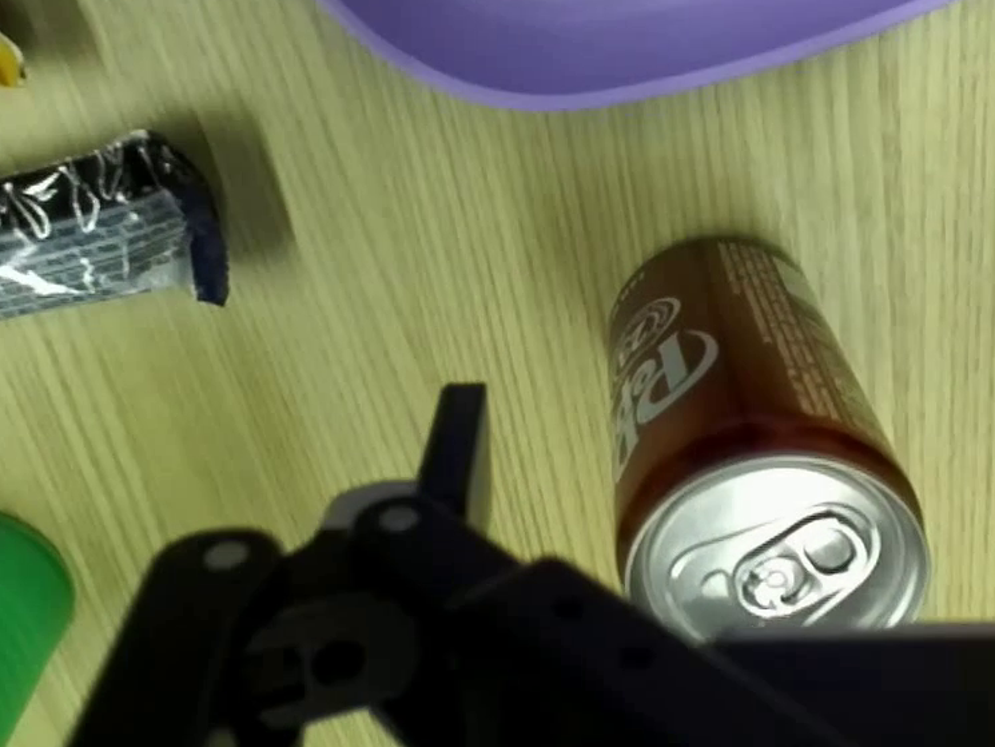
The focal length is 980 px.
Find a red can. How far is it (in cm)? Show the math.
Location: (765, 499)
Edges: (615, 445), (878, 426)
Apparent size = sqrt((878 - 615)**2 + (445 - 426)**2) = 264 px
Real size ~ 5.3 cm
Distance from the camera = focal length * real size / apparent size = 980 * 5.3 / 264 = 19.7 cm
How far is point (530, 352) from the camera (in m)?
0.275
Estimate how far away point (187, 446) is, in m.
0.291
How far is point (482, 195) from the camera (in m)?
0.256
